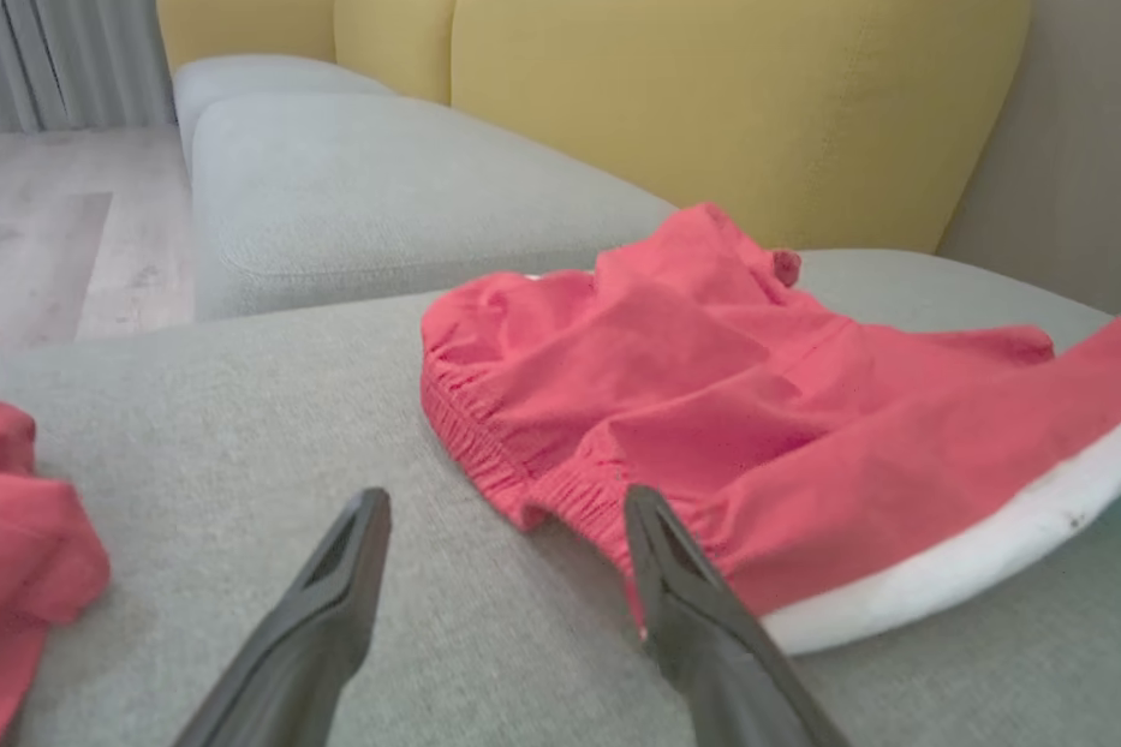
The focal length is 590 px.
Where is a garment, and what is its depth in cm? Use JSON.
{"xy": [880, 460], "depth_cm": 16.5}
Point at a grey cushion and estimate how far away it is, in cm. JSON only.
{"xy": [1056, 712], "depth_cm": 16.5}
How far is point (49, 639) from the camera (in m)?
0.146
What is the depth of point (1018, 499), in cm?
17.4
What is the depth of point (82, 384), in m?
0.245
